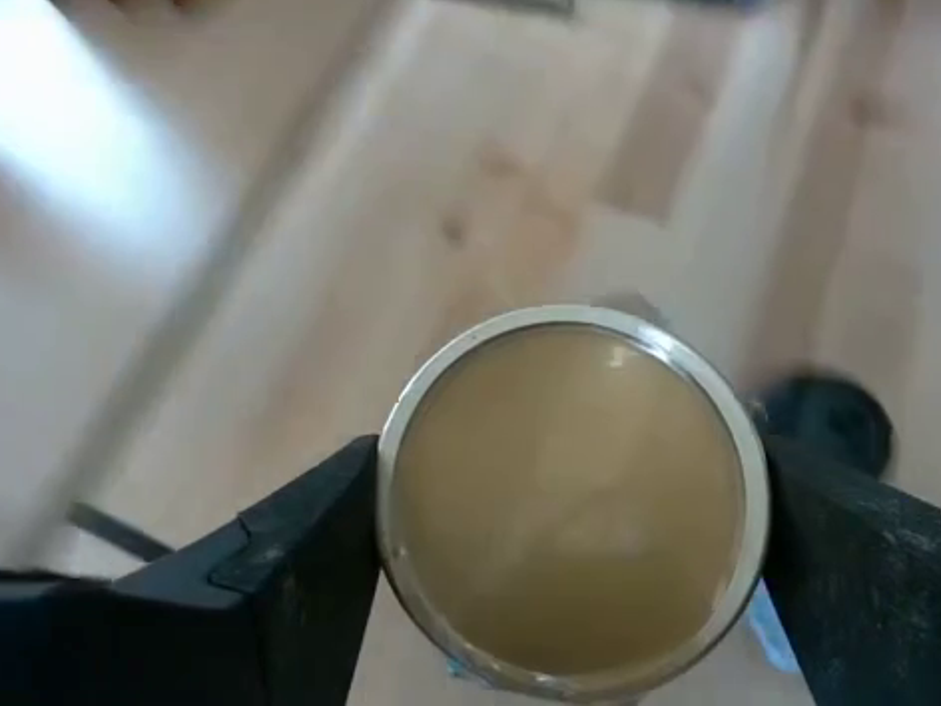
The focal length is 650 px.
- Determine the left-right offset of the round tan-lidded jar @ (577, 487) from the fingertips.
- 2 millimeters to the right.
